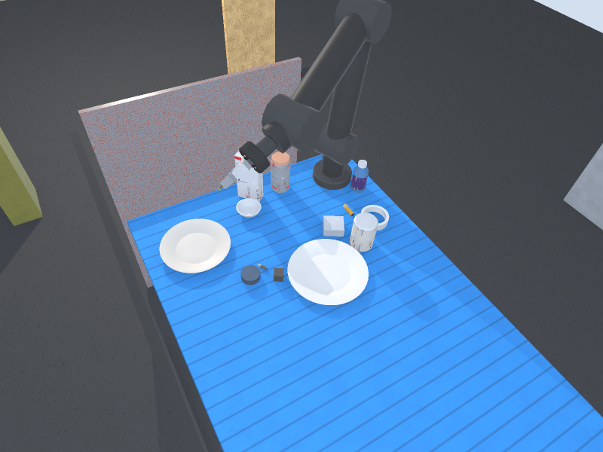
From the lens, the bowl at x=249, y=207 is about 1.48 m away.
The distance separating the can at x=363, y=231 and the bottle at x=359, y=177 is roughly 0.27 m.
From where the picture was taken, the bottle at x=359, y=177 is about 1.50 m away.
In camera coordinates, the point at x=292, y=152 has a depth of 2.12 m.
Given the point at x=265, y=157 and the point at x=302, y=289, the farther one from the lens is the point at x=302, y=289.
